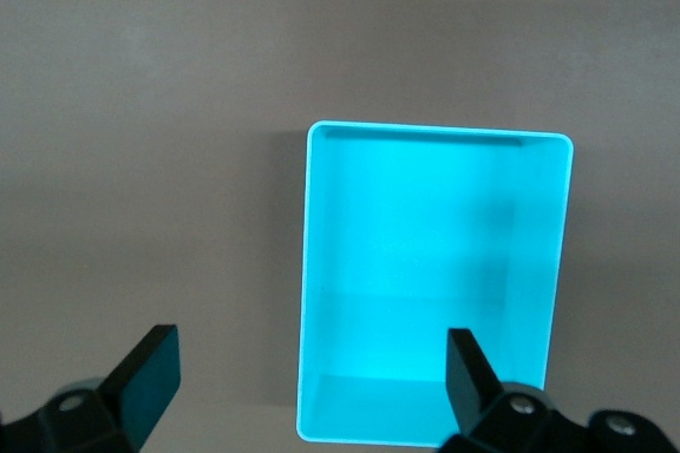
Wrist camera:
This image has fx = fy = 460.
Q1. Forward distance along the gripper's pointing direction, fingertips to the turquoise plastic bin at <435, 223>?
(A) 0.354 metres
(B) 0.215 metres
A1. (A) 0.354 metres

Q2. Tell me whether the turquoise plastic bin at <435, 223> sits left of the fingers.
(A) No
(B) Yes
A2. (A) No

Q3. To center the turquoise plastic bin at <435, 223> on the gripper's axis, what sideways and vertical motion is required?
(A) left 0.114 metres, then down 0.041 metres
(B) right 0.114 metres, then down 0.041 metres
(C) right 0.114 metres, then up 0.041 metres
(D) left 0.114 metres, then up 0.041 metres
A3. (B) right 0.114 metres, then down 0.041 metres

